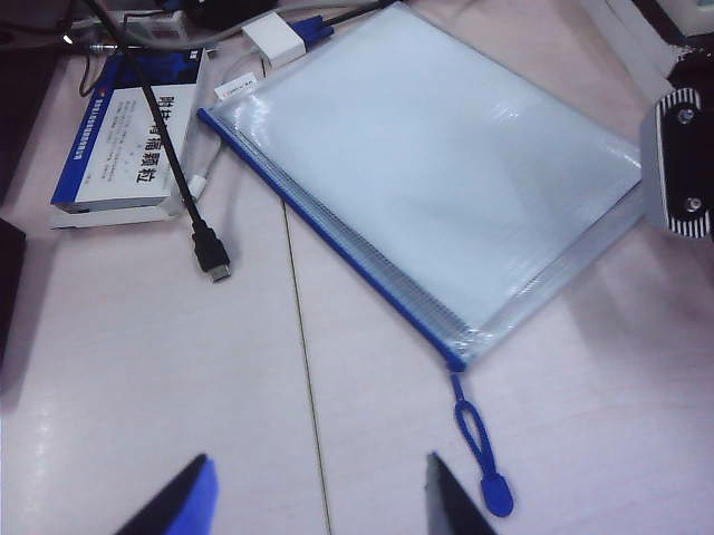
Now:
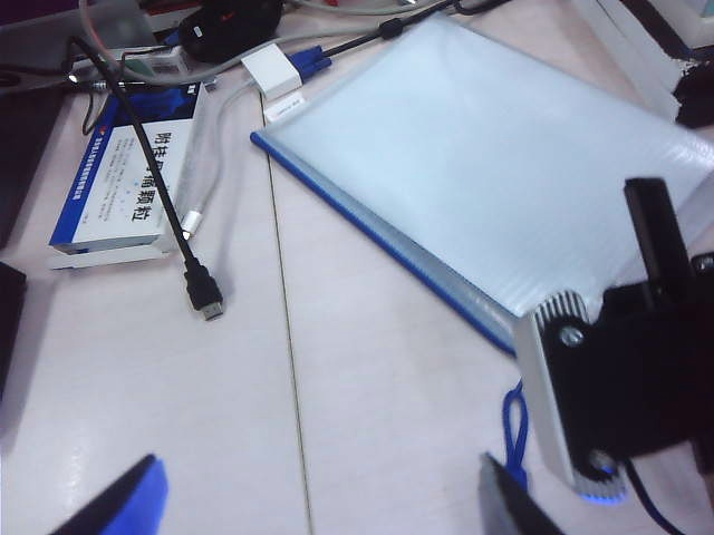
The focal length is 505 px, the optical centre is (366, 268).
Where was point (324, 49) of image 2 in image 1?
[324, 19]
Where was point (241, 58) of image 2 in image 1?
[242, 26]
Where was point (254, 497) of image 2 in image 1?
[266, 449]
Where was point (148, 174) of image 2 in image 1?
[152, 137]
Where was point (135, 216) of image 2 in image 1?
[140, 178]
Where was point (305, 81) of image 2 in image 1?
[309, 49]
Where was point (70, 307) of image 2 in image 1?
[73, 266]
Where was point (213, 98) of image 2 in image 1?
[215, 65]
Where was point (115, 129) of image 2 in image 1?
[115, 92]
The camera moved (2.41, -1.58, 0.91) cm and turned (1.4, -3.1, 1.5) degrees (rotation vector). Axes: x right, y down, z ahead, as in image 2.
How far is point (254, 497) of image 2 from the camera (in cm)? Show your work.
Match in image 1: (266, 449)
Lens distortion: small
With the camera's turn undone = (266, 449) rotated by (-1.4, 3.1, -1.5) degrees = (298, 464)
Shift in x = 298 − 254 = 44 px
Pixels from centre = 298 − 366 = -68 px
Depth = (focal length × move right − pixels from centre × move ahead) ÷ shift = (505 × 2.41 − (-68) × 0.91) ÷ 44 = (1217.05 − (-61.88)) ÷ 44 = 1278.93 ÷ 44 = 29.1 cm
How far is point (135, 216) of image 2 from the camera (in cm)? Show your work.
Match in image 1: (140, 178)
Lens distortion: small
With the camera's turn undone = (140, 178) rotated by (-1.4, 3.1, -1.5) degrees = (171, 198)
Shift in x = 171 − 135 = 36 px
Pixels from centre = 171 − 366 = -195 px
Depth = (focal length × move right − pixels from centre × move ahead) ÷ shift = (505 × 2.41 − (-195) × 0.91) ÷ 36 = (1217.05 − (-177.45)) ÷ 36 = 1394.5 ÷ 36 = 38.7 cm
